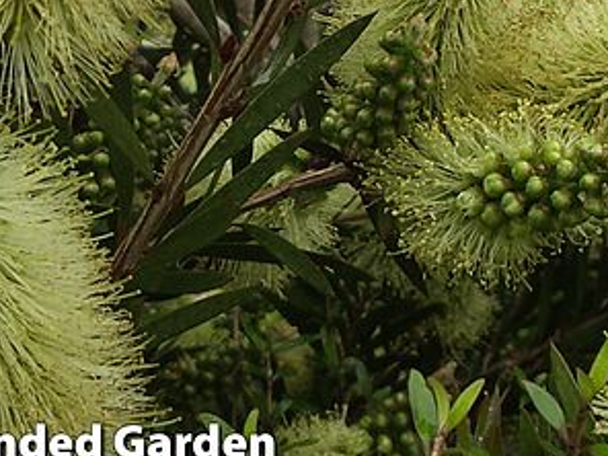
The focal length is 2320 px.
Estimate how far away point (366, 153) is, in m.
0.50
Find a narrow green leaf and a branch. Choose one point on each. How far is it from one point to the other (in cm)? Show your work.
Narrow green leaf: at (280, 97), depth: about 47.1 cm
Branch: at (222, 101), depth: about 47.1 cm
Gap across the image: about 1.2 cm
Depth gap = 47.1 - 47.1 = 0.0 cm
Total distance = sqrt(gap across the image^2 + depth gap^2) = sqrt(1.2^2 + 0.0^2) = 1.2 cm
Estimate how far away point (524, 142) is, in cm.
47.3
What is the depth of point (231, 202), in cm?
47.2
